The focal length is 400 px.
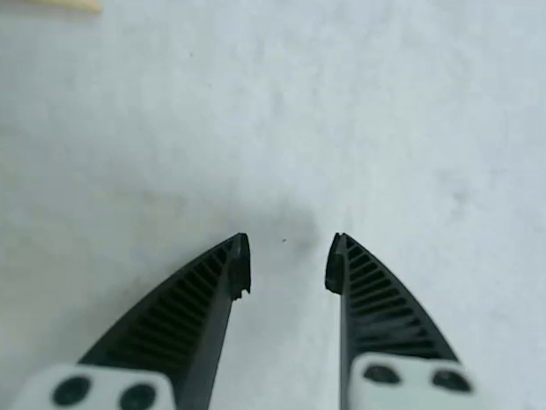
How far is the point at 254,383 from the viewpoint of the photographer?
0.451 ft

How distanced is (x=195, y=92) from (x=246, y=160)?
0.026 meters

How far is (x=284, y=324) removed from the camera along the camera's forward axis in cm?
13.8

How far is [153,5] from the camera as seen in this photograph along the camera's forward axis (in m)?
0.121

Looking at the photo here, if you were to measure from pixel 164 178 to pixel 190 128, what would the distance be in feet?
0.059

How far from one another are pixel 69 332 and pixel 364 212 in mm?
103

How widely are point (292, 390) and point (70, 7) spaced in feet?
0.464

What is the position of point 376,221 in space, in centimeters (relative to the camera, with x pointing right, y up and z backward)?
(3.7, -0.6, -14.3)

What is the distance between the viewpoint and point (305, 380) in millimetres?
142

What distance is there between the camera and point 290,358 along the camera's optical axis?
140 millimetres

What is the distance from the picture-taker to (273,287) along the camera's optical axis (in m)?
0.136

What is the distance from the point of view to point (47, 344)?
12.2 cm

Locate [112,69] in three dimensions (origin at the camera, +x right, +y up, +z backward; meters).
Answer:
(-0.048, 0.041, -0.120)

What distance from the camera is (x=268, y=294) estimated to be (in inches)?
5.35

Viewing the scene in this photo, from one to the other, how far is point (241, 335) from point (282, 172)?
2.24 inches

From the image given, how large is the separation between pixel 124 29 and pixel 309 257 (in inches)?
3.65

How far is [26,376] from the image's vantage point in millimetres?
121

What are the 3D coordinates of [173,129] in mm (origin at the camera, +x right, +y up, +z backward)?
(-31, 24, -125)
